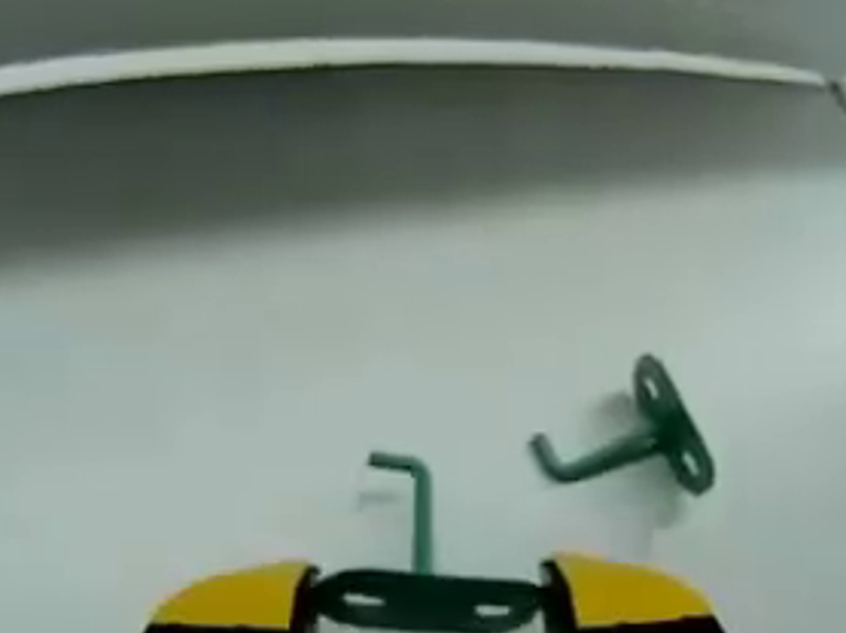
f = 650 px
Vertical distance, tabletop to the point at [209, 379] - 0.000 m
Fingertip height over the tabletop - 0.027 m
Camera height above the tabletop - 0.151 m
